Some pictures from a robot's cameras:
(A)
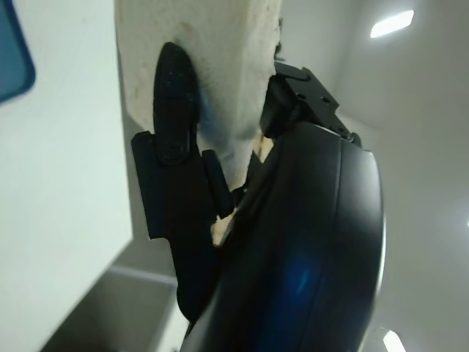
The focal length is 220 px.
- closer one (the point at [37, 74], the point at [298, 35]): The point at [37, 74]
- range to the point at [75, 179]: 39.7 cm
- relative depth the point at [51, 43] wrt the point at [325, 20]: -327.9 cm
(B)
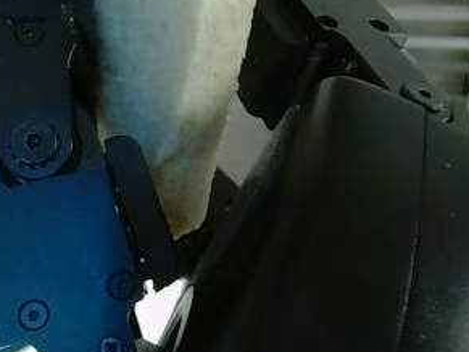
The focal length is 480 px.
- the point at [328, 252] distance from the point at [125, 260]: 3.1 cm
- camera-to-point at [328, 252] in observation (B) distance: 6.6 cm
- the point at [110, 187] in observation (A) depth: 49.6 cm
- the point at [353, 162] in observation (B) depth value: 7.6 cm
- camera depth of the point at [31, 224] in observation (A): 33.4 cm
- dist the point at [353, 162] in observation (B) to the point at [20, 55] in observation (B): 5.5 cm
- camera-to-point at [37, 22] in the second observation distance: 7.6 cm
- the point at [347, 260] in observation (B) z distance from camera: 6.6 cm
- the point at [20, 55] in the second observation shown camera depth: 7.4 cm
